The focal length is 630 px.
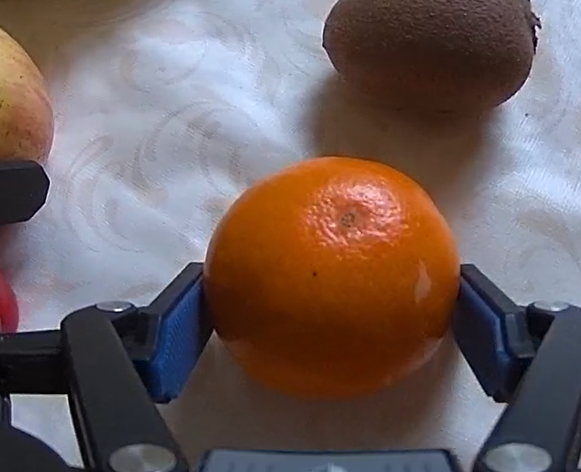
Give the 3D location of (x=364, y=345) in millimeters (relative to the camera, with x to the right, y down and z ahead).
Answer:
(13, 20, 115)

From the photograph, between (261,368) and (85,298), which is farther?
(85,298)

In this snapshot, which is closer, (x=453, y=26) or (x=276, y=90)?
(x=453, y=26)

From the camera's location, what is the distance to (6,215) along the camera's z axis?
163mm

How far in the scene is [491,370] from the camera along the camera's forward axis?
10.3cm

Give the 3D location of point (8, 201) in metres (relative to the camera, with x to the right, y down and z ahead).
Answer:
(-0.077, -0.007, 0.162)

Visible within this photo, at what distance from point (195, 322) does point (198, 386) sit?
48 millimetres

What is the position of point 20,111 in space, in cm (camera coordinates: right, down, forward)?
(-7.7, -3.3, 16.7)

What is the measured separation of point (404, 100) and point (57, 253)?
113mm

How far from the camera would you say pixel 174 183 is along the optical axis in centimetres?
19.1

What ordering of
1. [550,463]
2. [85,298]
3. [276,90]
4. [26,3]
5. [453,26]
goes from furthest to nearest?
[26,3] > [276,90] > [85,298] > [453,26] > [550,463]

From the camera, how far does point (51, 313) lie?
0.588 ft

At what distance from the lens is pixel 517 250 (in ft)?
0.55

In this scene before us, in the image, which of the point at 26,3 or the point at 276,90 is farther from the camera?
the point at 26,3

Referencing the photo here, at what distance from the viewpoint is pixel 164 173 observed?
0.632 ft

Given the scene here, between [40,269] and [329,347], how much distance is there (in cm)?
10.9

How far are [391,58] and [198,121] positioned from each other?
6.5 cm

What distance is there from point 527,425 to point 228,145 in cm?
14.3

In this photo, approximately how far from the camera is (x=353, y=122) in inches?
7.51

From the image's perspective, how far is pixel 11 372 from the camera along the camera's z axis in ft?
0.29

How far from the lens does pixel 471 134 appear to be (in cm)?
18.3

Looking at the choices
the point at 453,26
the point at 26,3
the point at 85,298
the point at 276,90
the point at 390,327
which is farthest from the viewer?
the point at 26,3
